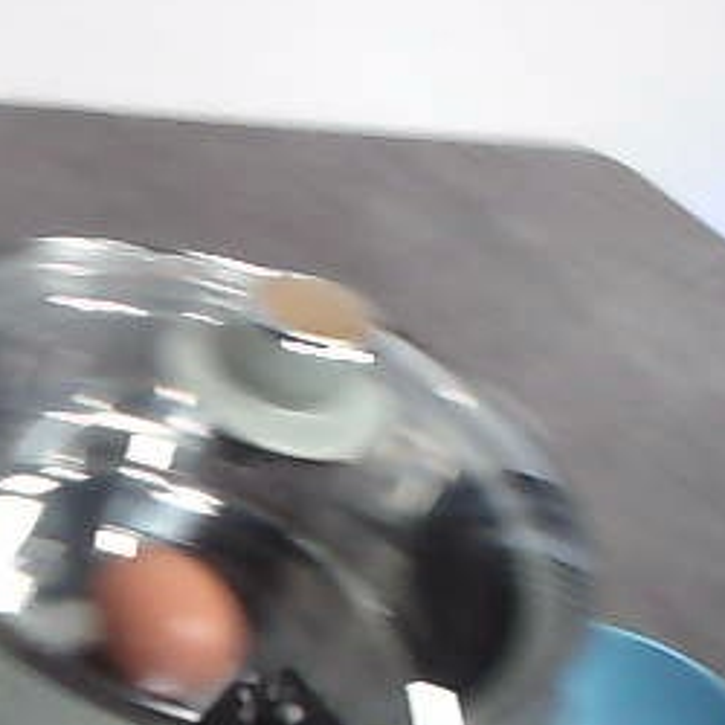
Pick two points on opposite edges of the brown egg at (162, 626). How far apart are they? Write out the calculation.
Physical span ≈ 4.5 cm
Edges: (109, 647), (236, 599)
Span in the image = √((236 − 109)² + (647 − 599)²) = 136 px
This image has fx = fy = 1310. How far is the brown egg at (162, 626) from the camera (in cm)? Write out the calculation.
Distance from the camera = focal length × physical span / span in the image = 1310 × 4.5 / 136 = 43.3 cm
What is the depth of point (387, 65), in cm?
105.2
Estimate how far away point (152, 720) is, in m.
0.312
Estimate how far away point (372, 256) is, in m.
0.889
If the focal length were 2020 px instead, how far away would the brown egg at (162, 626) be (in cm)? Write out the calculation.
Distance from the camera = focal length × physical span / span in the image = 2020 × 4.5 / 136 = 66.8 cm
